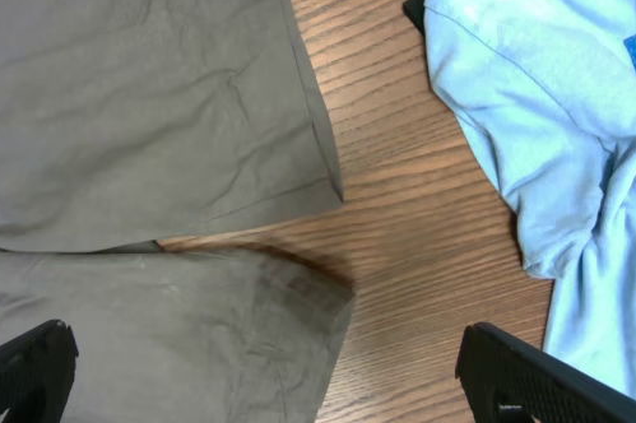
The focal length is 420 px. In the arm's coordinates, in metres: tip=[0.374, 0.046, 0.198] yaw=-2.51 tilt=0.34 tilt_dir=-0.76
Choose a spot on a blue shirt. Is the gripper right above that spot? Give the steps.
Blue shirt: at (552, 36)
Going straight down, the gripper lands at: (285, 213)
Error right in the picture ≈ 0.158 m
Error up in the picture ≈ 0.112 m
Picture right, in the arm's axes = (cos(yaw), sin(yaw)) = (cos(-2.51), sin(-2.51)) = (-0.807, -0.590)
Picture up, in the arm's axes = (-sin(yaw), cos(yaw)) = (0.590, -0.807)
Move = error right * picture right + error up * picture up = 0.158 * (-0.807, -0.590) + 0.112 * (0.590, -0.807) = (-0.061, -0.184) m
New position = tip + move = (0.374, 0.046) + (-0.061, -0.184) = (0.313, -0.138) m
Distance to move = sqrt((-0.061)^2 + (-0.184)^2) = 0.194 m
Lined up (within 0.02 m)? 0.194 >= 0.02, so no
